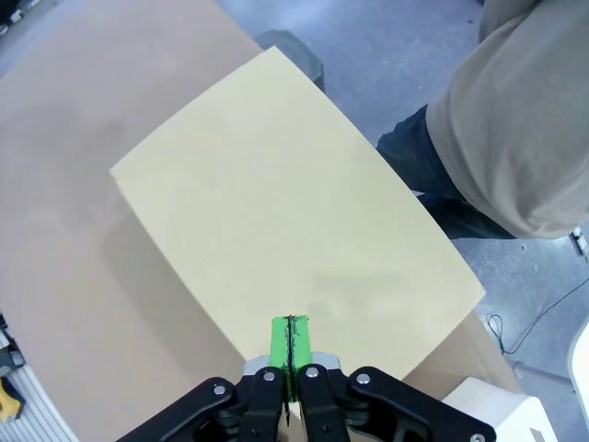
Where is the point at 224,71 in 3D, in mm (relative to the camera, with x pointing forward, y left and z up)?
(448, 96, 234)

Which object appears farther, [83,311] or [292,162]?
[83,311]

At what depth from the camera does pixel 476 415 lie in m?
0.28

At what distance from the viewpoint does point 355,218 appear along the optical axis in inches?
10.96

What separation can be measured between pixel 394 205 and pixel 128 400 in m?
0.45

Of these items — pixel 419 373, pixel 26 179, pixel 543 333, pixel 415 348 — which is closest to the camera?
pixel 415 348

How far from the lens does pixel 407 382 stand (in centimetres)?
39.0

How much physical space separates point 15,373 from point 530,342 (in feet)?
6.06

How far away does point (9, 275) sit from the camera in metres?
0.49

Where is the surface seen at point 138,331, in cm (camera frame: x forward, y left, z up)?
(42.6, 21.2, -14.0)

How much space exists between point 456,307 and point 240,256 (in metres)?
0.19

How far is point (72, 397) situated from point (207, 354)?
0.30m

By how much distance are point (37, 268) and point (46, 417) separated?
0.29 m

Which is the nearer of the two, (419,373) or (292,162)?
(292,162)

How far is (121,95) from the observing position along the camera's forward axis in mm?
480

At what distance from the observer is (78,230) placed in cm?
46.5

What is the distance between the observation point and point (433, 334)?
0.25 meters

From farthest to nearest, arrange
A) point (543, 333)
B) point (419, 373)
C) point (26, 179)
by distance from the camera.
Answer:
point (543, 333) > point (26, 179) > point (419, 373)

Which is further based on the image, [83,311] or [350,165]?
[83,311]

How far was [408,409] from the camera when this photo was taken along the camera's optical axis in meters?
0.08

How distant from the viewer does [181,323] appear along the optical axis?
41.4 cm

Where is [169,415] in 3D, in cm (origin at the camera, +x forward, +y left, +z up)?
(7.9, 3.3, -5.1)

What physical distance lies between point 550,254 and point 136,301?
5.458 feet
